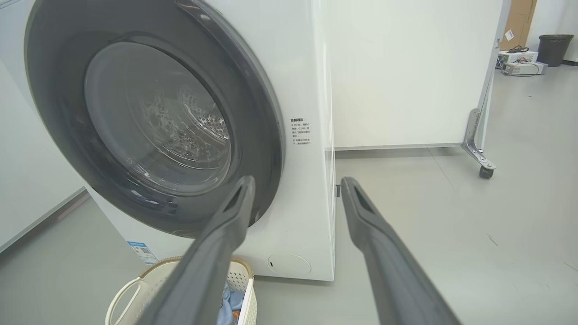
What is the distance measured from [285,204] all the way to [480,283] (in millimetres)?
527

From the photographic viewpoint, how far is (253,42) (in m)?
0.289

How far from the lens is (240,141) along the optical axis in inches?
13.30

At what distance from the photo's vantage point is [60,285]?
67.0 cm

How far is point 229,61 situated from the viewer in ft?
0.902

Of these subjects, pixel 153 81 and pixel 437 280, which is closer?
pixel 153 81

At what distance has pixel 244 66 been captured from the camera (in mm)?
275

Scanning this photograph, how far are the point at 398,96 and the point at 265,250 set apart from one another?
2.507 ft

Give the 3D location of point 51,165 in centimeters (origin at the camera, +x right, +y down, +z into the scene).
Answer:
(-100.0, 1.8, 91.1)

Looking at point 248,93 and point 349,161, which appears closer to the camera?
point 248,93

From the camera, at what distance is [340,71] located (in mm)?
856

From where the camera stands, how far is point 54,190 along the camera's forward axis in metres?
0.930

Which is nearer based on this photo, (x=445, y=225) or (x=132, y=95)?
(x=132, y=95)

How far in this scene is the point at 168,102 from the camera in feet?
1.293

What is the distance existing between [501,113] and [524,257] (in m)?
1.137

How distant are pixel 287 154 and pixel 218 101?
5.23 inches

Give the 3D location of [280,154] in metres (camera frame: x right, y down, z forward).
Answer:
(-0.009, -0.010, 0.334)
